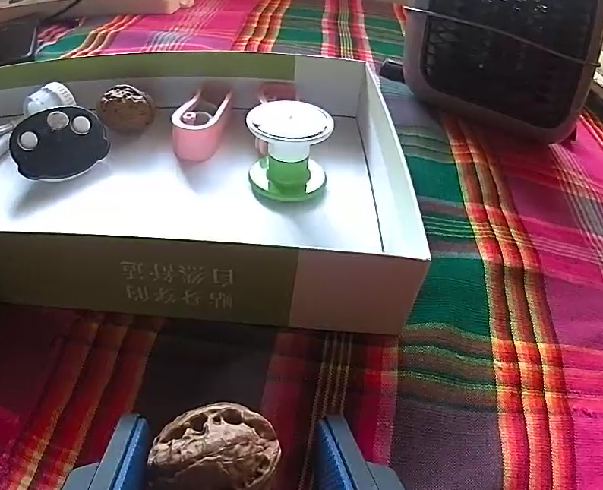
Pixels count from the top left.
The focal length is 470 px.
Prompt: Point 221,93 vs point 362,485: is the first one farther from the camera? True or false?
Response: true

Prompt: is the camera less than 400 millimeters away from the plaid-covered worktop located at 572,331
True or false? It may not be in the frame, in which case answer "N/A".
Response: true

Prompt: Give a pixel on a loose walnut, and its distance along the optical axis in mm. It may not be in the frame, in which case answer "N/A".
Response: 214,459, 91 millimeters

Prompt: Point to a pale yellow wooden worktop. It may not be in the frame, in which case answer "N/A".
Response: N/A

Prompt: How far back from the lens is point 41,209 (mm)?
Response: About 180 millimeters from the camera.

